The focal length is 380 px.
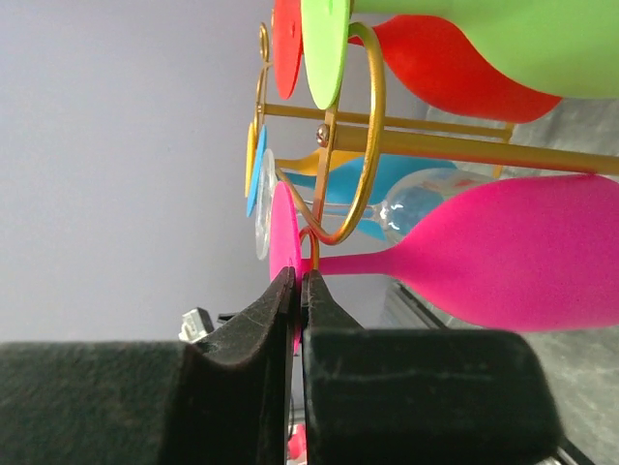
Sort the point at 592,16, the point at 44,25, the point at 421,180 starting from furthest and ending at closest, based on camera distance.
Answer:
the point at 44,25 > the point at 421,180 > the point at 592,16

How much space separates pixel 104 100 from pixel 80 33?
0.323ft

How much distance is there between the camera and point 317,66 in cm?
15.0

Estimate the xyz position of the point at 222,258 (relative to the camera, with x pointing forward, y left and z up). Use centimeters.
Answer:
(72.9, 18.0, -5.4)

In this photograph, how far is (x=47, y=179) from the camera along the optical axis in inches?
24.26

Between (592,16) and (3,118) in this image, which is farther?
(3,118)

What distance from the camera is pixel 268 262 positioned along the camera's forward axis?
0.754m

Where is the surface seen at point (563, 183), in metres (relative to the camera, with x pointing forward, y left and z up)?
(0.181, -0.118, 0.022)

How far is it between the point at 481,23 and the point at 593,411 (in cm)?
42.0

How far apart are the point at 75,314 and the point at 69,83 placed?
402 millimetres

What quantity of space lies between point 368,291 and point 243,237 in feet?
0.992

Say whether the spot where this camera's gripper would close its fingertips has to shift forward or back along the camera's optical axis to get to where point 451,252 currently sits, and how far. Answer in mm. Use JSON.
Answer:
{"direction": "forward", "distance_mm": 22}

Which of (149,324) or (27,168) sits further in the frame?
(149,324)

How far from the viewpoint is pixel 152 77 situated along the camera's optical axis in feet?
2.011

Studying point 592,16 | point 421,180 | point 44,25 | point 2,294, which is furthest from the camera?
point 2,294

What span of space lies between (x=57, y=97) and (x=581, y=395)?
0.807m

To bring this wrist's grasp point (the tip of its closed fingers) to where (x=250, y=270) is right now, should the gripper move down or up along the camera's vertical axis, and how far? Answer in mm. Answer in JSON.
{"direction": "down", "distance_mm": 64}

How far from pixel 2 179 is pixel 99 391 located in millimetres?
753

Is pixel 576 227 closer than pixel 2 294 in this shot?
Yes

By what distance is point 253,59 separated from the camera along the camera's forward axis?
64.2 cm

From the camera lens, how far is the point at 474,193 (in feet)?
0.595

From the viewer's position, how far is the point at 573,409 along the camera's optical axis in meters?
0.407

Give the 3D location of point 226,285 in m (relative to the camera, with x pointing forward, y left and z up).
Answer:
(0.748, 0.177, -0.109)

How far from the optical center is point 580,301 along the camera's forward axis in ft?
0.563

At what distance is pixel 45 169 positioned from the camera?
24.05 inches

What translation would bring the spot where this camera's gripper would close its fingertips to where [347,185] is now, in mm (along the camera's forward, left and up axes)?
(155, -28, 52)

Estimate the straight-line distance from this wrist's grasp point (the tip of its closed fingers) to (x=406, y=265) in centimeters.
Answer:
5.4
